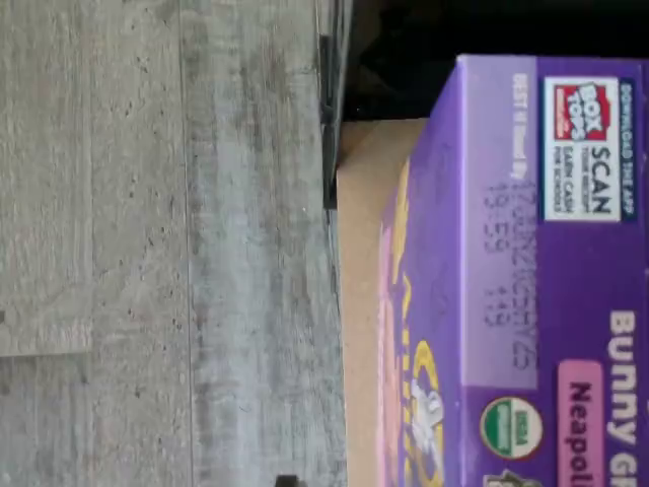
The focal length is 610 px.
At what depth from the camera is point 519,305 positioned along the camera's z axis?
0.102 m

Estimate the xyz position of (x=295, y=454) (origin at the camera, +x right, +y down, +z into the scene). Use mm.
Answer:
(-22, 118, 365)

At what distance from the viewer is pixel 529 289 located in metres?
0.102

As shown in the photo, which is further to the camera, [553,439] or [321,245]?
[321,245]

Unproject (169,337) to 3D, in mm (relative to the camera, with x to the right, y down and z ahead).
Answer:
(-98, 50, 368)

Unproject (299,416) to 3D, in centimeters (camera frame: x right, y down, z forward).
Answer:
(-2.0, 9.7, 36.7)

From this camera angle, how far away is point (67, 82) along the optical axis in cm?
38.2

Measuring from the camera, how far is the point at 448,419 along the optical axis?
110 mm

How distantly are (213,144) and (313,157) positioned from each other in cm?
6.3

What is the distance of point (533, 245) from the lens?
10.3 cm

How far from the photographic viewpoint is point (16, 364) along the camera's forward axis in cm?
36.3

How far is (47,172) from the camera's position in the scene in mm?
376

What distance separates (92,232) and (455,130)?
312mm

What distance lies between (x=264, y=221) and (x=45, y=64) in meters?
0.167

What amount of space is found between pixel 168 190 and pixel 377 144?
142 mm

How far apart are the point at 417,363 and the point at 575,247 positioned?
5.2 cm

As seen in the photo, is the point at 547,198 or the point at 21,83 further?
the point at 21,83

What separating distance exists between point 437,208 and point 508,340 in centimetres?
3.4

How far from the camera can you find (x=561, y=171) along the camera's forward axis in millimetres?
104

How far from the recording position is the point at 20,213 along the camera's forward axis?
37.2cm

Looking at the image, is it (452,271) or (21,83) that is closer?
(452,271)
